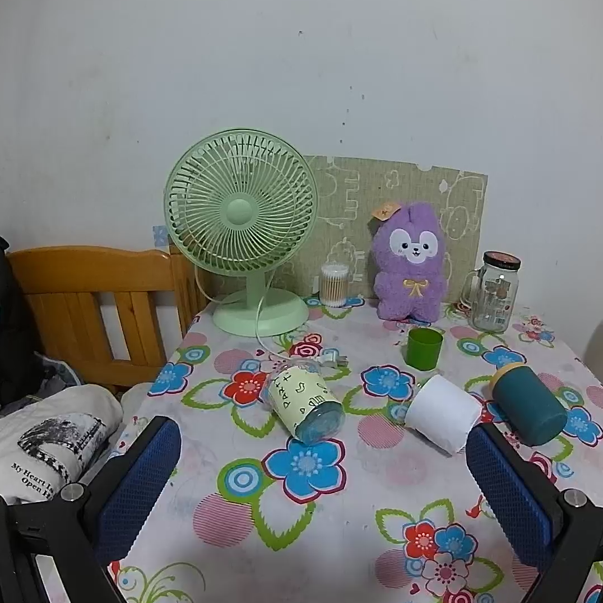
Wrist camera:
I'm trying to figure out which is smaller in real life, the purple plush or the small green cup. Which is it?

The small green cup.

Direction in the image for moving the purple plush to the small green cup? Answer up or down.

Down.

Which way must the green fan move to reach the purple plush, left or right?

Right.

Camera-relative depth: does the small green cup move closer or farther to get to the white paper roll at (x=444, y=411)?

Closer.

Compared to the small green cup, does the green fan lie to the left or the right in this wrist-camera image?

Left.

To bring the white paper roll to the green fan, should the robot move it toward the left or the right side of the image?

Left.

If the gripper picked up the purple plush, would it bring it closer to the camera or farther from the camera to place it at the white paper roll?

Closer.

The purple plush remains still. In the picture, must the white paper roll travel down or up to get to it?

Up.

